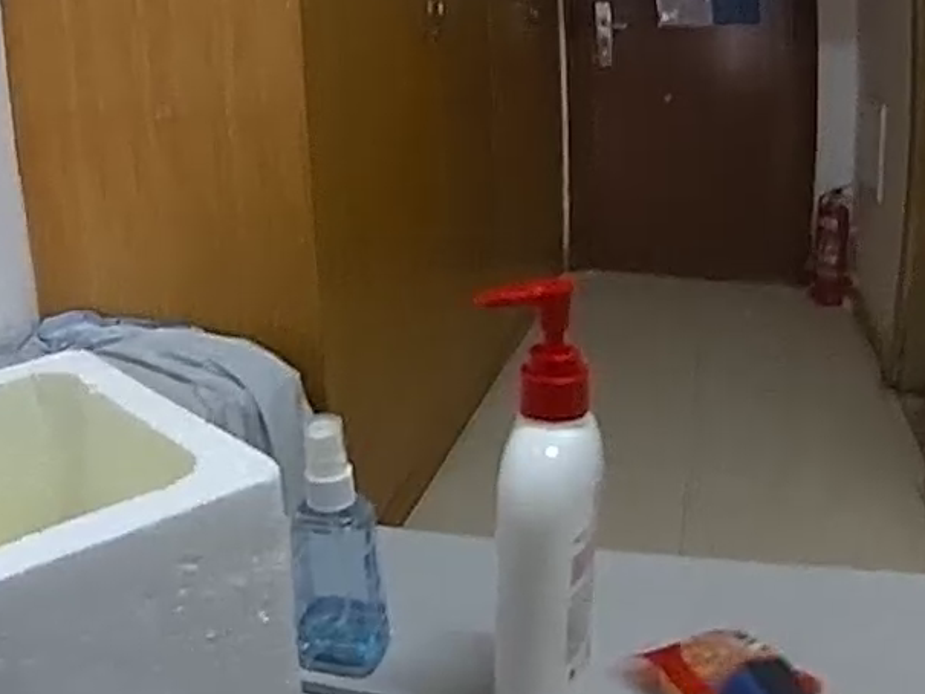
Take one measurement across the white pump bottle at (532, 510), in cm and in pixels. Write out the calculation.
Physical span: about 4.2 cm
Edges: (496, 512), (600, 508)
Span in pixels = sqrt((600 - 496)^2 + (512 - 508)^2) = 104 px
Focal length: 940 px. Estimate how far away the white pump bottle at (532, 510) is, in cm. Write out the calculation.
Depth = focal length * physical span / span in pixels = 940 * 4.2 / 104 = 38.0 cm
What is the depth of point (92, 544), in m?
0.266
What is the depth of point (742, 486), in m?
2.096
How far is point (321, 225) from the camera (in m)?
1.498
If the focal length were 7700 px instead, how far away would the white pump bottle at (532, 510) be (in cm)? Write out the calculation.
Depth = focal length * physical span / span in pixels = 7700 * 4.2 / 104 = 311.0 cm
